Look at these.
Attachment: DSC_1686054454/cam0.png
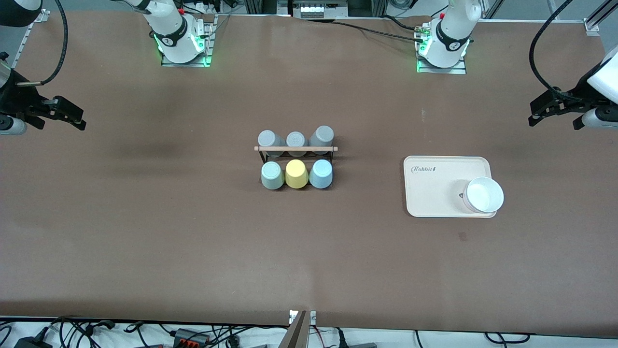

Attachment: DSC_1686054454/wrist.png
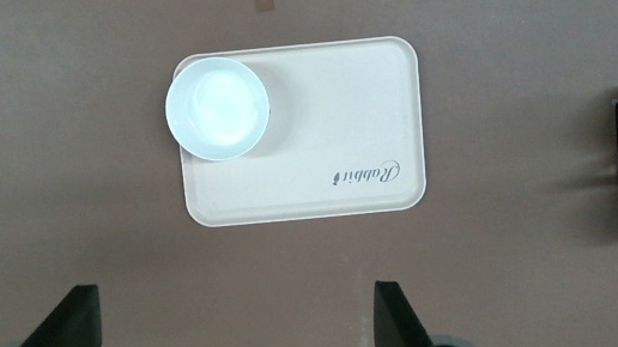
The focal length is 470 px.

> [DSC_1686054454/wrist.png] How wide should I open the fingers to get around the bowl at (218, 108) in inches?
4.8 in.
